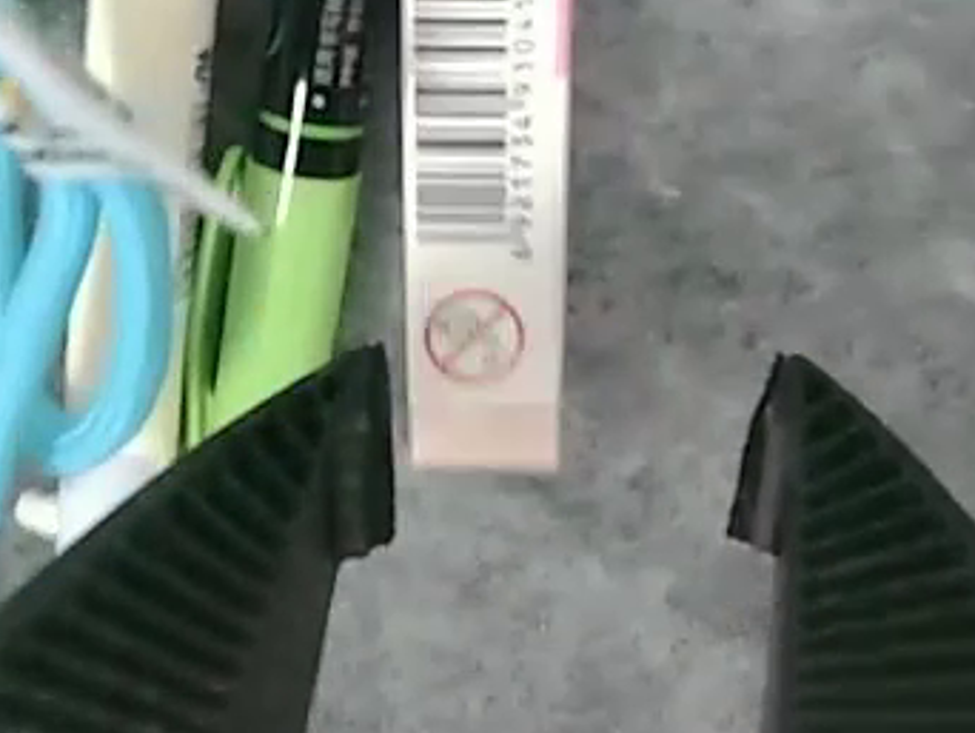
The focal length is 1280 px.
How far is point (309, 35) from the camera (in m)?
0.125
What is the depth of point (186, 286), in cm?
13.6
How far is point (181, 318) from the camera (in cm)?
13.6
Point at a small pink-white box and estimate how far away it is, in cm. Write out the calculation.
Location: (483, 178)
Opposite edges: (403, 176), (568, 176)
Size in the image = 568 - 403 = 165 px
Actual size ≈ 1.6 cm
Distance from the camera = focal length × actual size / size in the image = 1280 × 1.6 / 165 = 12.4 cm
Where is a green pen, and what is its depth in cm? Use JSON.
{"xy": [312, 78], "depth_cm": 12.5}
